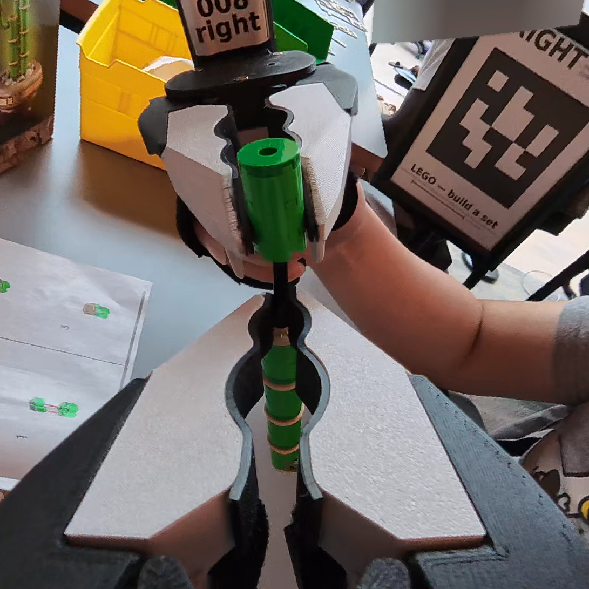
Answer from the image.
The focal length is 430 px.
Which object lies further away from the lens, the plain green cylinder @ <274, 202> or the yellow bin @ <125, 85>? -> The yellow bin
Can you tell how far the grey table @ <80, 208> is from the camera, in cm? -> 42.5 cm
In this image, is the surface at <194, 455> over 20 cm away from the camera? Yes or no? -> No
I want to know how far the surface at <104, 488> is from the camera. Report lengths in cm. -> 6.8 cm
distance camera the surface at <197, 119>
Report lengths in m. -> 0.179 m
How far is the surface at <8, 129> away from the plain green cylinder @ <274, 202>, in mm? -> 394 mm
